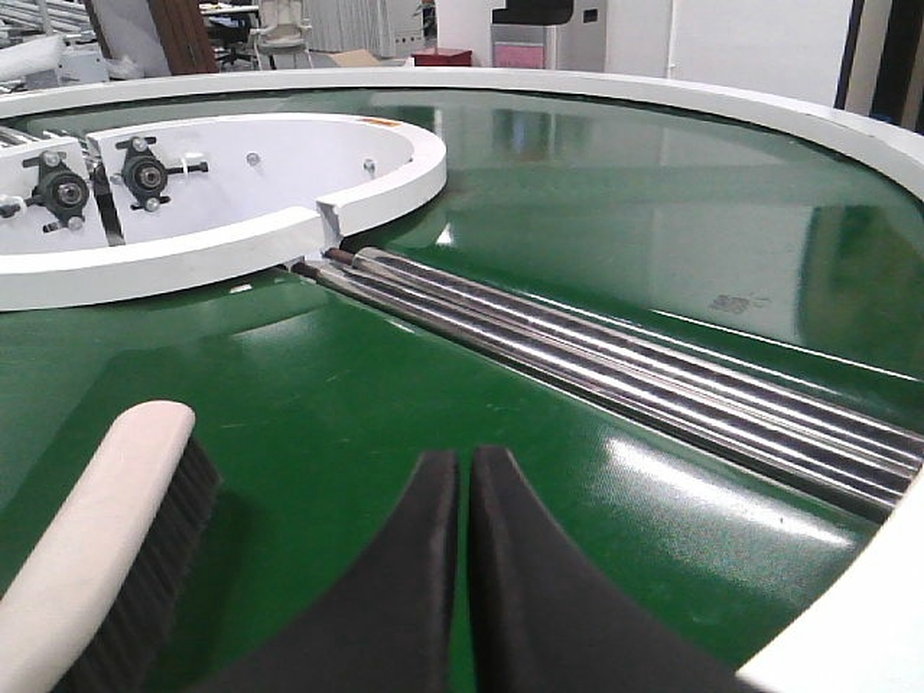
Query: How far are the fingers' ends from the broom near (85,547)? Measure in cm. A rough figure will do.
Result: 19 cm
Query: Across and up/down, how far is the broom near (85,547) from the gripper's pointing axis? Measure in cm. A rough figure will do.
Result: left: 13 cm, then down: 9 cm
